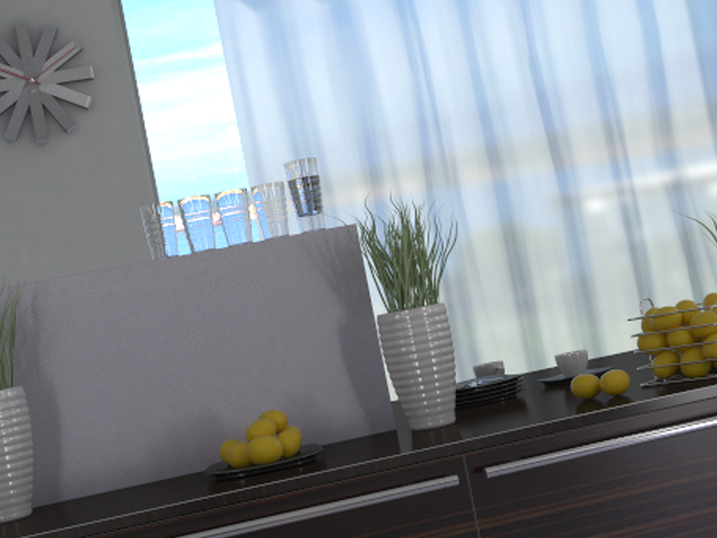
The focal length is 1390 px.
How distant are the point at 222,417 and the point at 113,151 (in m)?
3.04

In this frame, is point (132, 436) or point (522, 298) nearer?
point (132, 436)

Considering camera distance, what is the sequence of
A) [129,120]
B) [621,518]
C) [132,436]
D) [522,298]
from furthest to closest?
[522,298]
[129,120]
[132,436]
[621,518]

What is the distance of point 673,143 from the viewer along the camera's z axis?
6.39 m

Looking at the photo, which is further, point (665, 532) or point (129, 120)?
point (129, 120)

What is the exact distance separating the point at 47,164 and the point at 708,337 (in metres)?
3.55

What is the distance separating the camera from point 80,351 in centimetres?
284

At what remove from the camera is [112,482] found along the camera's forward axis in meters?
2.84

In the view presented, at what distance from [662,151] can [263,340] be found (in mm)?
3799

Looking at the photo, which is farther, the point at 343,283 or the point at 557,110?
the point at 557,110

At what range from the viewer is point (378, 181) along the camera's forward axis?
19.9ft

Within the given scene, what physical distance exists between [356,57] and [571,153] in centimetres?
107

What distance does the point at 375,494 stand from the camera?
2424 mm

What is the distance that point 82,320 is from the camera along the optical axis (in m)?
2.84

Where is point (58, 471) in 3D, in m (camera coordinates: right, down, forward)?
(-0.61, 0.41, 2.81)

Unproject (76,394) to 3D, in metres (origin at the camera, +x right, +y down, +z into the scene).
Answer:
(-0.57, 0.25, 2.83)

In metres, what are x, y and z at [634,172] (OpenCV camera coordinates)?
(1.25, -0.44, 6.35)

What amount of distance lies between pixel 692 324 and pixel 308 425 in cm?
81

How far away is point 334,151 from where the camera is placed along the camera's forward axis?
6025 millimetres

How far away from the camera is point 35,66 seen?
5631 mm

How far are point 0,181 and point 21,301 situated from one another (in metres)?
2.94

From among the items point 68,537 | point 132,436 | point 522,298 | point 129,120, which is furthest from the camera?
point 522,298

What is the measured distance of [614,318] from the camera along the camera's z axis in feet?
20.5
